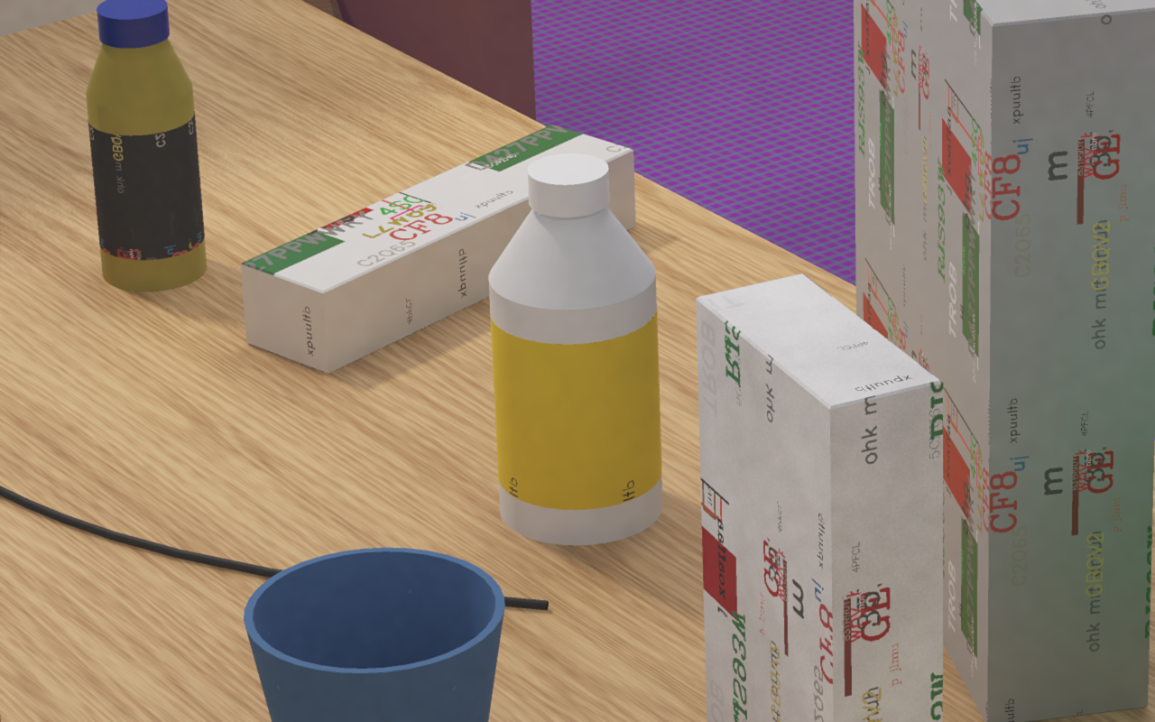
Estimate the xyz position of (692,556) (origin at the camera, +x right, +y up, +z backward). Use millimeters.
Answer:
(43, -73, -1571)

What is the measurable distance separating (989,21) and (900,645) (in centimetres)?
20.2

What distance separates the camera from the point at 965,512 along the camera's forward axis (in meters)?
1.447

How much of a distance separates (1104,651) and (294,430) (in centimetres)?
38.4

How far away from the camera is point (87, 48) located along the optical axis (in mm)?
2078

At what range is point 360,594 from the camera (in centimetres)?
142.3

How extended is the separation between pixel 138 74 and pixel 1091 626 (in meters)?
0.535

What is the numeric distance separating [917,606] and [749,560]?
0.213 ft

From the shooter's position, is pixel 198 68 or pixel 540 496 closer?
pixel 540 496

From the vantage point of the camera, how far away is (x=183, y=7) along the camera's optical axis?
2126 mm

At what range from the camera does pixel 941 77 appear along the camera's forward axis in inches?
55.61

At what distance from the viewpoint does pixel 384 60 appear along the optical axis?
6.719ft

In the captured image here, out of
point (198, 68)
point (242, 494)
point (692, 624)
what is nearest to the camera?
point (692, 624)

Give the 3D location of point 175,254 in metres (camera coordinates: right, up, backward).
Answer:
(-0.173, 0.046, -1.804)

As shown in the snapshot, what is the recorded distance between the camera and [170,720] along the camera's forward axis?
1.474 meters

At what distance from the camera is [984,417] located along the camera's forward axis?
4.611ft

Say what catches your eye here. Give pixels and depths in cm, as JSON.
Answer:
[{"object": "box", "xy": [407, 254], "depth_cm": 174.3}]

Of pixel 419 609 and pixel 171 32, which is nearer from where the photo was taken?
pixel 419 609
